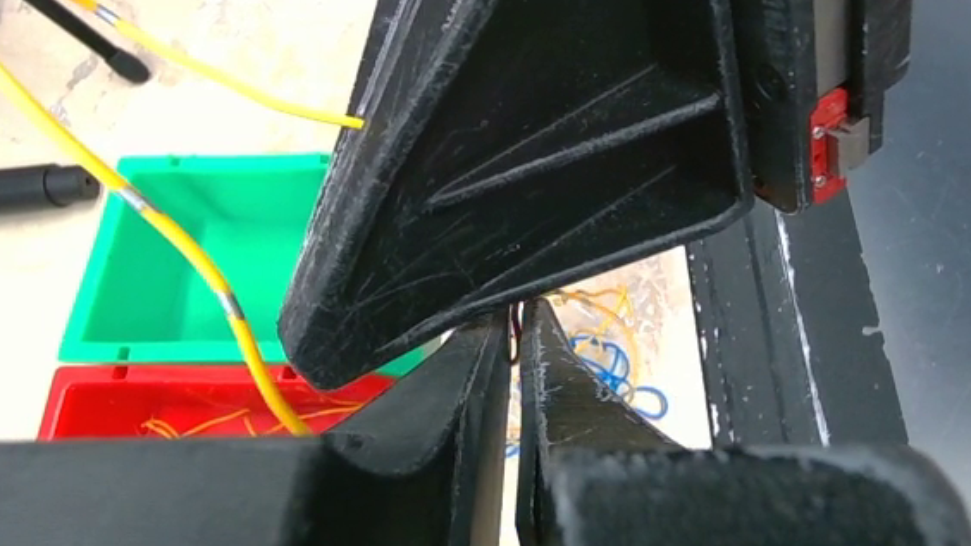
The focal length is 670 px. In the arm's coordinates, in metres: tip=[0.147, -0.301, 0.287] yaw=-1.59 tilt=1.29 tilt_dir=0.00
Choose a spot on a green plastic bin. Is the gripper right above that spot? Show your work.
Green plastic bin: at (145, 309)
Spot straight below the gripper: (514, 312)
Gap right in the image ≈ -0.242 m
Gap up in the image ≈ 0.072 m
Image right, in the arm's axes = (cos(yaw), sin(yaw)) = (cos(-1.59), sin(-1.59)) = (-0.019, -1.000)
Image up, in the arm's axes = (-sin(yaw), cos(yaw)) = (1.000, -0.019)
Move = gap right × image right + gap up × image up = -0.242 × (-0.019, -1.000) + 0.072 × (1.000, -0.019) = (0.077, 0.241) m
New position = tip + move = (0.147, -0.301) + (0.077, 0.241) = (0.224, -0.060) m
Length of the move = √(0.077² + 0.241²) = 0.253 m
Lined up (within 0.02 m)? 0.253 ≥ 0.02, so no
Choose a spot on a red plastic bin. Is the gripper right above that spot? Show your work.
Red plastic bin: at (95, 402)
Spot straight below the gripper: (514, 312)
Gap right in the image ≈ -0.242 m
Gap up in the image ≈ 0.015 m (measured in the arm's xy plane; from this camera angle, the point appears below the landing spot)
Image right, in the arm's axes = (cos(yaw), sin(yaw)) = (cos(-1.59), sin(-1.59)) = (-0.019, -1.000)
Image up, in the arm's axes = (-sin(yaw), cos(yaw)) = (1.000, -0.019)
Move = gap right × image right + gap up × image up = -0.242 × (-0.019, -1.000) + 0.015 × (1.000, -0.019) = (0.020, 0.242) m
New position = tip + move = (0.147, -0.301) + (0.020, 0.242) = (0.167, -0.059) m
Length of the move = √(0.020² + 0.242²) = 0.243 m
Lined up (within 0.02 m)? 0.243 ≥ 0.02, so no
